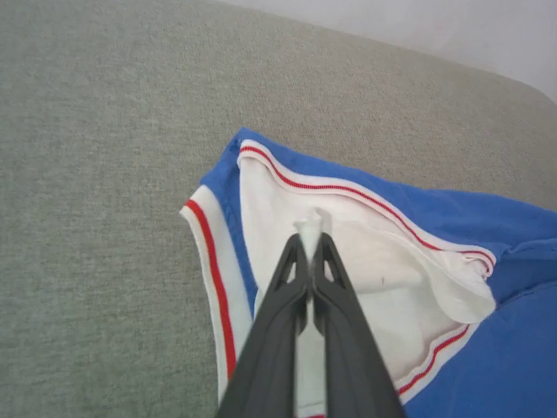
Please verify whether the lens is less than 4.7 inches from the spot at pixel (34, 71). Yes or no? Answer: no
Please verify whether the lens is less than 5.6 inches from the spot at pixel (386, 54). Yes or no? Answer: no
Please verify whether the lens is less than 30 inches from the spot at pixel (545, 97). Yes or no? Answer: yes
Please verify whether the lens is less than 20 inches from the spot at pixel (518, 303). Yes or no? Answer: yes
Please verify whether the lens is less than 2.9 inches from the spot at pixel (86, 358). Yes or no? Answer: no
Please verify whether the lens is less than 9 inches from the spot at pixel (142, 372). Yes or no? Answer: yes
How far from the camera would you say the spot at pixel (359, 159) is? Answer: ~9.4 inches
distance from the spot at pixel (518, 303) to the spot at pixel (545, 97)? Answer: ~16.6 inches
